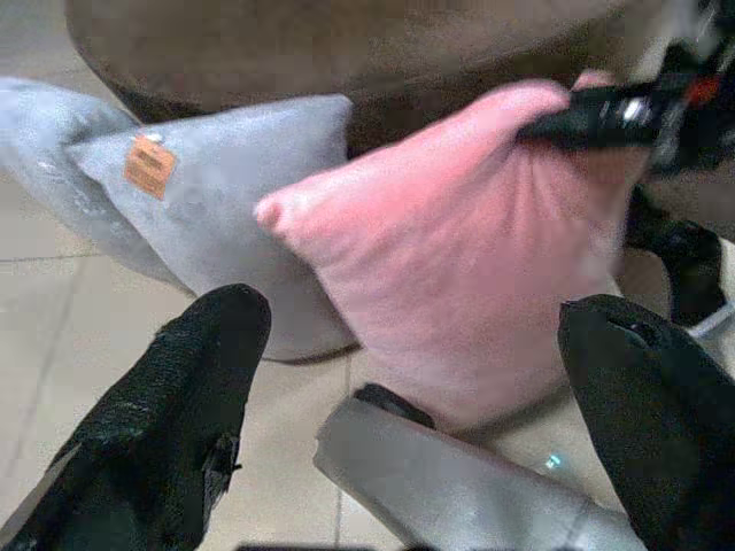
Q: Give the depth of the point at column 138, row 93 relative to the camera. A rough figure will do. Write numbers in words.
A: Twenty inches.
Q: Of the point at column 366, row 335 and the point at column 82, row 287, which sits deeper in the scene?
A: The point at column 82, row 287.
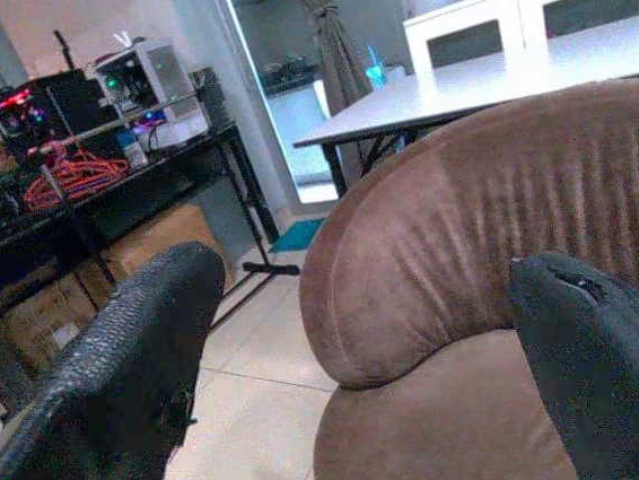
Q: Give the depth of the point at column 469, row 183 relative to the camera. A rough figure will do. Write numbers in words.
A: Thirty-one inches.
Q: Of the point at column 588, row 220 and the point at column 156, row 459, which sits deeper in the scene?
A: The point at column 588, row 220.
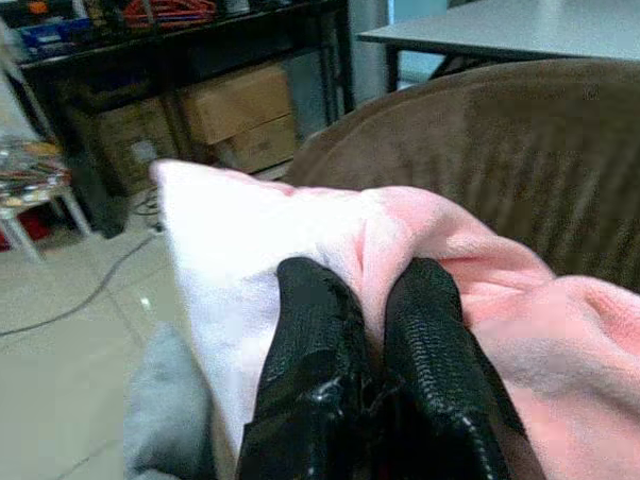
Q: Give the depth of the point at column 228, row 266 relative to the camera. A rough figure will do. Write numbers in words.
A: Five inches.
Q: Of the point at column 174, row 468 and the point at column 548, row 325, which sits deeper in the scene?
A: The point at column 174, row 468.
